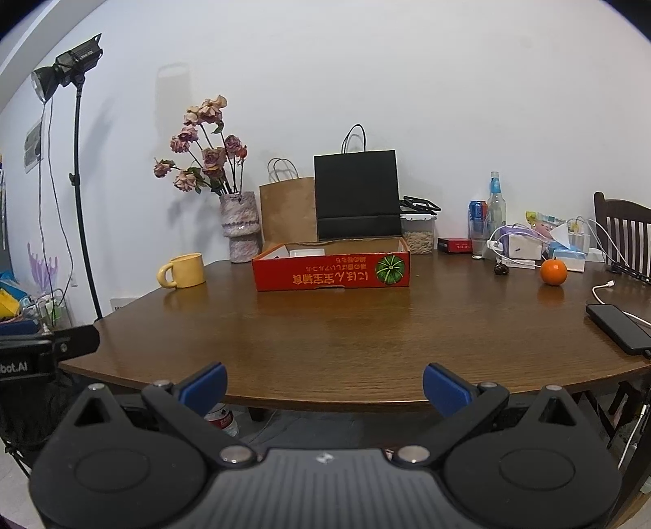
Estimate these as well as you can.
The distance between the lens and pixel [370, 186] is 85.8 centimeters.
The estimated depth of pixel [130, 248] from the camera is 121.6 centimeters.
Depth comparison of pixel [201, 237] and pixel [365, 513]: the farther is pixel [201, 237].
